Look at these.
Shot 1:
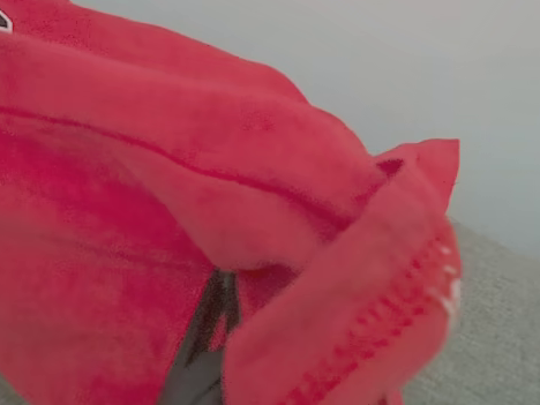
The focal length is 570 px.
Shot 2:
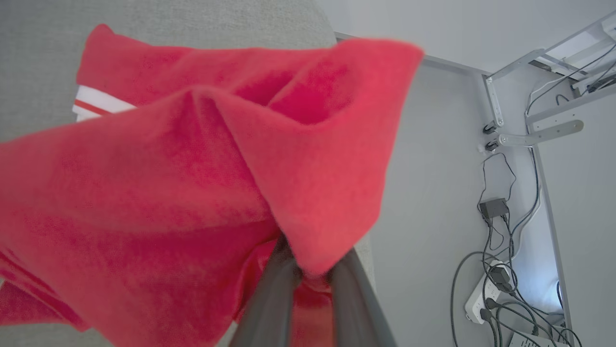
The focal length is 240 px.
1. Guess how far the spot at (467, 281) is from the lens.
61.3 cm
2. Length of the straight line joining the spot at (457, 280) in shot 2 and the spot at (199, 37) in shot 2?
74.0 cm
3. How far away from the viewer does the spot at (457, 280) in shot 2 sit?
60.5 cm
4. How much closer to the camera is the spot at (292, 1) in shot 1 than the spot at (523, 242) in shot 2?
35.7 cm
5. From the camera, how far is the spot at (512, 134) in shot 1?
36.9 cm
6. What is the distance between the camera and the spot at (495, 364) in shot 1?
22.8 cm
